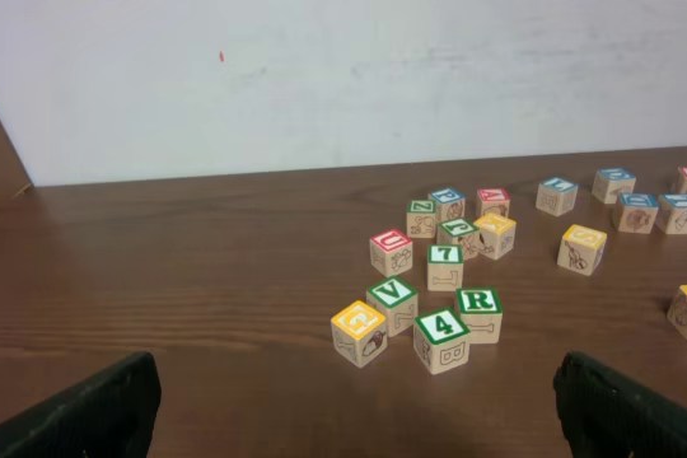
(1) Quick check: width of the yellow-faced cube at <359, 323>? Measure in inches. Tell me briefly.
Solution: Around 1.7 inches, I'd say.
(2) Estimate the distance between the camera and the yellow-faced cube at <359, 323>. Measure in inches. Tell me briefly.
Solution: Close to 11.7 inches.
